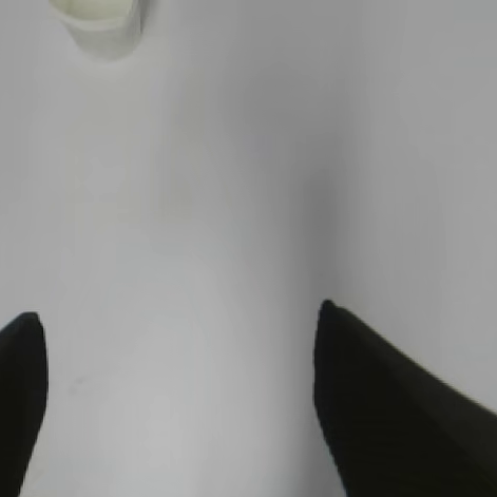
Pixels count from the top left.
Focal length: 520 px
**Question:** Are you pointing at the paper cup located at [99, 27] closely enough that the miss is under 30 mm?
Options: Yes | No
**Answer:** No

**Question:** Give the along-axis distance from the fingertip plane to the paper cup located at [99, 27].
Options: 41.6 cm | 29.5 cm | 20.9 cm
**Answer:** 29.5 cm

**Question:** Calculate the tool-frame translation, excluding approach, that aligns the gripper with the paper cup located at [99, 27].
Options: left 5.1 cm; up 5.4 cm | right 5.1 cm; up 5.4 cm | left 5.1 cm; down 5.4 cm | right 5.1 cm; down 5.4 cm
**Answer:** left 5.1 cm; up 5.4 cm

